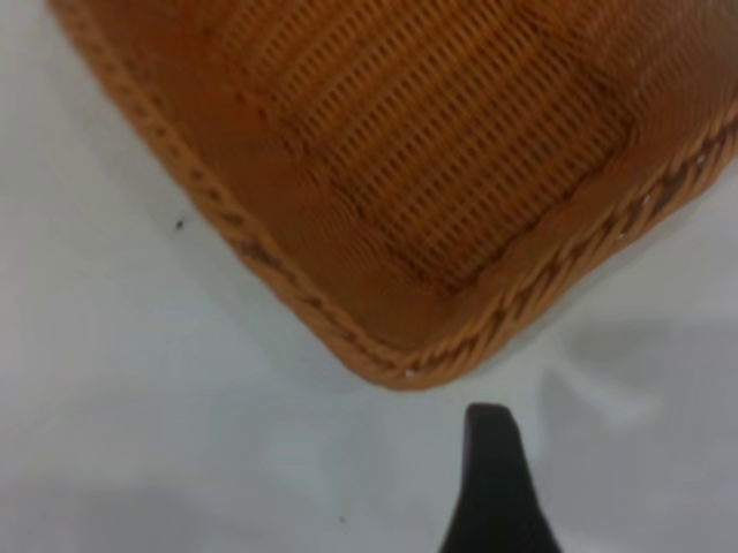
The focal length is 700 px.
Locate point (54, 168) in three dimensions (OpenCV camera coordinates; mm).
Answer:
(-176, -65, 404)

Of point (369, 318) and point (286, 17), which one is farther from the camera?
point (286, 17)

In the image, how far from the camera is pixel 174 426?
1.187 ft

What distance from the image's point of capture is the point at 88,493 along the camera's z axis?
36.8 centimetres

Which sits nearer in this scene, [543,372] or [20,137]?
[543,372]

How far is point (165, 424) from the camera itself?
363 millimetres

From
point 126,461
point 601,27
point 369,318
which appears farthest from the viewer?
point 126,461

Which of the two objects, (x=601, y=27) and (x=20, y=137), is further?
(x=20, y=137)

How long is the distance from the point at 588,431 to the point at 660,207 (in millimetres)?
121

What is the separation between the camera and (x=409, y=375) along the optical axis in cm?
24.2

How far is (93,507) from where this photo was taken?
14.42 inches

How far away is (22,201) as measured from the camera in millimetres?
406

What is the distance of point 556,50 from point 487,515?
29.6 cm

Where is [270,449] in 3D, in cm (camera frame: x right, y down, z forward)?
(-4.6, 8.3, 34.8)

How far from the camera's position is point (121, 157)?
1.294 feet

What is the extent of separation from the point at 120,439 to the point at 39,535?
0.067m

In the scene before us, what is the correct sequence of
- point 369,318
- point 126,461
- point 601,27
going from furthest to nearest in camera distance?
point 126,461 > point 601,27 > point 369,318

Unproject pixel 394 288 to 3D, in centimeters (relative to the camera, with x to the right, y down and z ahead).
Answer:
(1.4, 0.3, 31.5)

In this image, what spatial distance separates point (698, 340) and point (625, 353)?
0.100ft

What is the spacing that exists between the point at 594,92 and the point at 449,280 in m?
0.111

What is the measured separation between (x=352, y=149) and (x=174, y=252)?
0.111m

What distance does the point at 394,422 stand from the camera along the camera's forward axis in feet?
1.100

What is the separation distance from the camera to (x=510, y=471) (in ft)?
0.328
